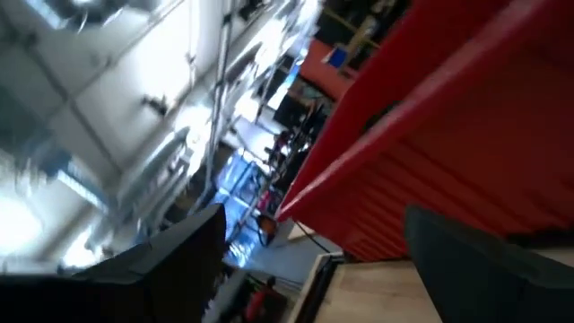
[request] please estimate depth for the point at (85, 228)
I need it in centimetres.
[reply] 369
[request] Which one's nearer, the point at (268, 56) or the point at (80, 240)?
[reply] point at (80, 240)
[request] Given 1300 cm, is the point at (246, 111) nearer the camera than that? Answer yes or no.
[reply] yes
[request] What depth does the camera see the point at (176, 266) at in centimetres?
[reply] 7
[request] Between the point at (176, 266) and the point at (85, 228), how far is it in centimetres?
[reply] 450
[request] Estimate depth: the point at (300, 113). I need it in centimetres.
[reply] 444
[request] Please report the distance between the lens and the point at (91, 235). I need it in centimetres.
[reply] 367
[request] Give the 3D distance separating the point at (80, 240) and the point at (246, 111). I need it in centimetres.
[reply] 348
